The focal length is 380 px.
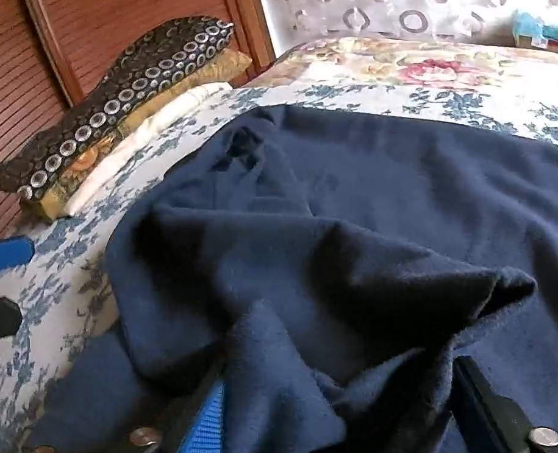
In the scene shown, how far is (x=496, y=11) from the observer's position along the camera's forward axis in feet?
4.76

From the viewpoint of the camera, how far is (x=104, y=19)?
31.55 inches

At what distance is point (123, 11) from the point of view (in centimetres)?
84.4

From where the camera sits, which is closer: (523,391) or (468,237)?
(523,391)

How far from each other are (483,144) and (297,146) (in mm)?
127

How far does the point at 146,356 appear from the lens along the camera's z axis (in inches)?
5.90

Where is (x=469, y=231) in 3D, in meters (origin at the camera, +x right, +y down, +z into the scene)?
(0.098, 0.001, 0.182)

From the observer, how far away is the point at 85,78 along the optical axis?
2.633 ft

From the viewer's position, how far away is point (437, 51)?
1123mm

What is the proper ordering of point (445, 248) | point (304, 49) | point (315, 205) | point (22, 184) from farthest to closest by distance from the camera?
point (304, 49), point (22, 184), point (315, 205), point (445, 248)

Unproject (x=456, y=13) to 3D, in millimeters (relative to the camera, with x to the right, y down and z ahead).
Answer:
(828, -1106, 1567)

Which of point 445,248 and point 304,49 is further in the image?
point 304,49

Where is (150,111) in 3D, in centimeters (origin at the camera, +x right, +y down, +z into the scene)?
(-12.3, -10.9, 33.7)

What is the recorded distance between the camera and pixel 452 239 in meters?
0.18

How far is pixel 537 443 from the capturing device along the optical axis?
0.201 feet

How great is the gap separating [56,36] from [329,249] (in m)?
0.90

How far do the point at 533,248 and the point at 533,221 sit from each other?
17mm

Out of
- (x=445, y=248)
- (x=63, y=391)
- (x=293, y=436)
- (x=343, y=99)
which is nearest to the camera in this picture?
(x=293, y=436)

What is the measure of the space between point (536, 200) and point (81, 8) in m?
1.00

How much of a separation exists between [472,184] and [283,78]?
3.408ft

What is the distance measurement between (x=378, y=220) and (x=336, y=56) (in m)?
1.19

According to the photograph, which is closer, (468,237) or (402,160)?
(468,237)

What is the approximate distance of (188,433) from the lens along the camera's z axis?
0.264 ft
